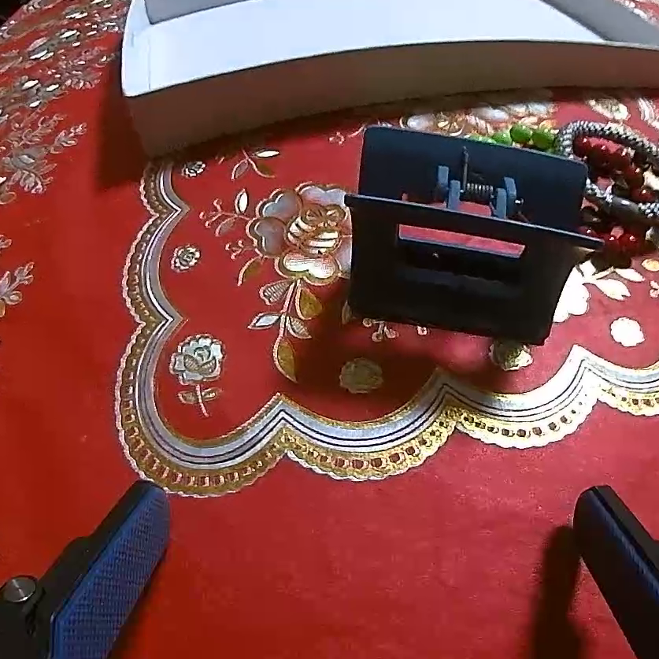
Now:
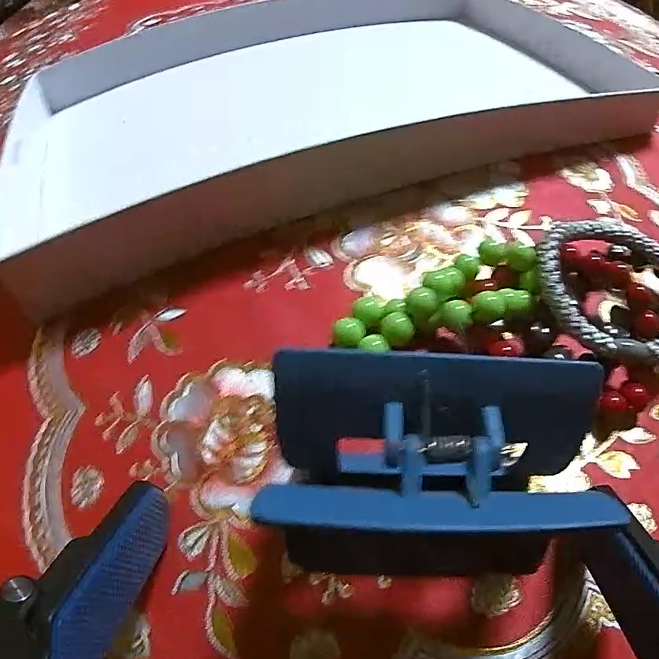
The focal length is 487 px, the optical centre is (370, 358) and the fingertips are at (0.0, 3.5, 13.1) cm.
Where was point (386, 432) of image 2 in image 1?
[437, 180]
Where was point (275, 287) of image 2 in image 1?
[352, 143]
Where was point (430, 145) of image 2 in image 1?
[481, 62]
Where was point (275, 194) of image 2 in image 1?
[357, 78]
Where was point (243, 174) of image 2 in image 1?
[333, 58]
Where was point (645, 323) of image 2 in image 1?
[640, 197]
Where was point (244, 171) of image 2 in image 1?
[333, 56]
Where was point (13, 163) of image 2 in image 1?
[130, 45]
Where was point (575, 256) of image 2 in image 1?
[586, 144]
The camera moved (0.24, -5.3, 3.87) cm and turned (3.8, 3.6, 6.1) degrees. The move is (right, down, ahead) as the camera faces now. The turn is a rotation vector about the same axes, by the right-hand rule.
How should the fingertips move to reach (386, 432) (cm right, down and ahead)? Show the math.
In image 1: (437, 180)
Lens distortion: small
Without the rotation = (437, 180) rotated by (-3.8, -3.6, -6.1) degrees = (388, 212)
Shift in y = 212 - 432 = -220 px
Pixels from centre = 212 - 358 = -146 px
Depth = (focal length · move down - pixels from centre · move ahead) / shift = (487 · (-5.3) - (-146) · 3.87) / (-220) = (-2581.1 - (-565.02)) / (-220) = -2016.08 / (-220) = 9.2 cm
Right of the camera = (x - centre x) · depth / focal length = (386 - 370) · 9.2 / 487 = 0.3 cm
Down from the camera = (y - centre y) · depth / focal length = (432 - 358) · 9.2 / 487 = 1.4 cm
From the fingertips = (right, down, depth) - fingertips = (0.3, 1.4, 9.2) - (0.0, 3.5, 13.1) = (0.3, -2.1, -3.9) cm
Between the fingers? no
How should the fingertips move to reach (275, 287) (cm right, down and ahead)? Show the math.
In image 1: (352, 143)
Lens distortion: too large to triangulate
Depth by eye ≈ 15.6 cm
Right of the camera = (x - centre x) · depth / focal length = (275 - 370) · 15.6 / 487 = -3.0 cm
Down from the camera = (y - centre y) · depth / focal length = (287 - 358) · 15.6 / 487 = -2.3 cm
From the fingertips = (right, down, depth) - fingertips = (-3.0, -2.3, 15.6) - (0.0, 3.5, 13.1) = (-3.0, -5.8, 2.5) cm
Between the fingers? no
